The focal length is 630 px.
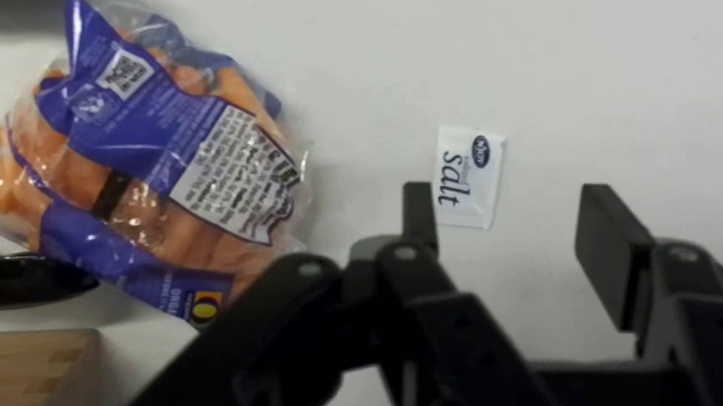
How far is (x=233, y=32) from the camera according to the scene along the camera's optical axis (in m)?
0.218

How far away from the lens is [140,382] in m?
0.239

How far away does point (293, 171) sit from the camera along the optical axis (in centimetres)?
20.4

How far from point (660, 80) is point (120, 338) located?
22.7cm

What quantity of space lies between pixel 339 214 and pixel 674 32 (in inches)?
5.86

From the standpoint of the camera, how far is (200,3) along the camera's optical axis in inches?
8.46

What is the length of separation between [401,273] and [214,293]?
4.44 inches

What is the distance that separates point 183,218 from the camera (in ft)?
0.630

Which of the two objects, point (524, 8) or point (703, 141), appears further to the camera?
point (703, 141)

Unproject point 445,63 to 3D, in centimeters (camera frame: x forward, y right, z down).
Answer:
(23.0, 3.1, -5.2)

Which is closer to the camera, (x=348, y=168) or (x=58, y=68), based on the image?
(x=58, y=68)

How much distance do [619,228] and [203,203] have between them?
116mm

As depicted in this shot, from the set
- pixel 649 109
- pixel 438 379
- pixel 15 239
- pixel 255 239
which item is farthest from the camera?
pixel 649 109

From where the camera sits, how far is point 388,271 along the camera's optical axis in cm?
11.9

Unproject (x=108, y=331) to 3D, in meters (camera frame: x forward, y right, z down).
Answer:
(0.234, -0.091, 0.046)

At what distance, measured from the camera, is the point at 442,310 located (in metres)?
0.099

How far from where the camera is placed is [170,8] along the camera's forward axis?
0.703 ft

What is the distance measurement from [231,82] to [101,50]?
0.132ft

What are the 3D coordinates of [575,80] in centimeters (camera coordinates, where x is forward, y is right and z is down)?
(23.7, 8.3, -4.7)

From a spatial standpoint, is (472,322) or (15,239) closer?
(472,322)

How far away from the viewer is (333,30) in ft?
0.729

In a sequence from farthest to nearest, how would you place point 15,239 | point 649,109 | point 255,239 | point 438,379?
point 649,109, point 15,239, point 255,239, point 438,379

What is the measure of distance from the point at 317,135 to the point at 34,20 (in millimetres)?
100
